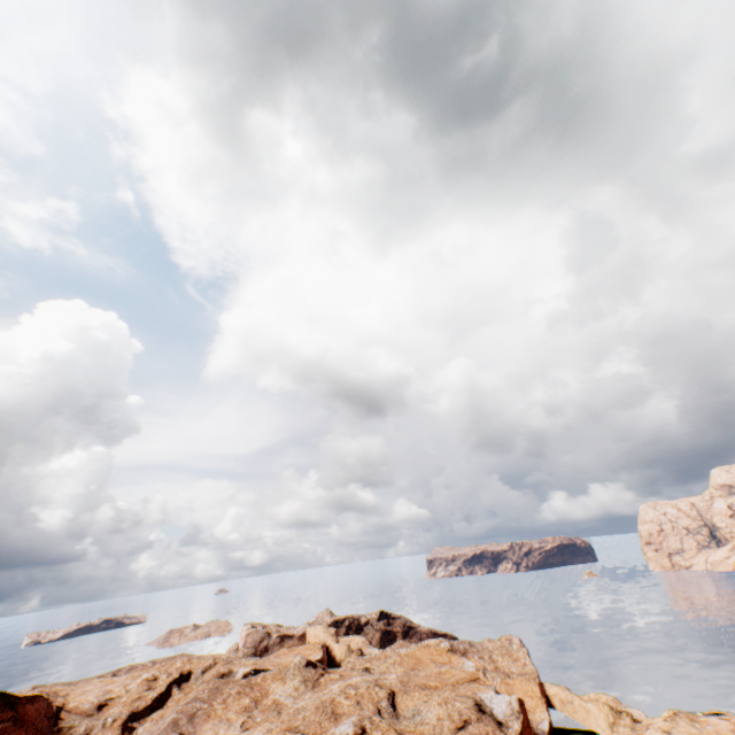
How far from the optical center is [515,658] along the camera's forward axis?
6028cm

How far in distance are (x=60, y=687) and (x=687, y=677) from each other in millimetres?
101470

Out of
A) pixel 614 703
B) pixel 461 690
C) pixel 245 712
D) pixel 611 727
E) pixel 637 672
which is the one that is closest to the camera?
pixel 461 690

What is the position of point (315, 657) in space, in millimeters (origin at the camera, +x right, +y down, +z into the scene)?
(-9296, 51585, 65375)

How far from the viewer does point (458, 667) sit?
1829 inches

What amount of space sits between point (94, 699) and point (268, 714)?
30.2 m

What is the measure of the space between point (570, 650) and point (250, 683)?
6935 centimetres

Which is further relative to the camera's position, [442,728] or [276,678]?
[276,678]

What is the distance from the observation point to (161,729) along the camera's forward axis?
3747cm

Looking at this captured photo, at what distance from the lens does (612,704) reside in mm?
48750

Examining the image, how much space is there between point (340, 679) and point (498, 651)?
30112 millimetres

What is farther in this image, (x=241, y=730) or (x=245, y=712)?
(x=245, y=712)

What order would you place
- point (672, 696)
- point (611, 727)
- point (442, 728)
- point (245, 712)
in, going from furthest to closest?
1. point (672, 696)
2. point (611, 727)
3. point (245, 712)
4. point (442, 728)

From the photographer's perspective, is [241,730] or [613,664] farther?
[613,664]

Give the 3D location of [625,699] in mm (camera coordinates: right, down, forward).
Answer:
(39660, 51143, 56531)

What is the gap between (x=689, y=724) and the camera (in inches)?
953

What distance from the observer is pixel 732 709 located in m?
50.7

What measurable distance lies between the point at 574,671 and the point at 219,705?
6418 centimetres

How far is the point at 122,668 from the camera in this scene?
73625 millimetres

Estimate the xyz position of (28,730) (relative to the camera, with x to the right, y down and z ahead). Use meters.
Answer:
(-33.47, 35.85, 36.25)

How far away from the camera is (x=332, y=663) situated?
2849 inches

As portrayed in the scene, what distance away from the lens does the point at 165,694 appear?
174 feet

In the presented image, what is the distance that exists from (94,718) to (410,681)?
40.9 m
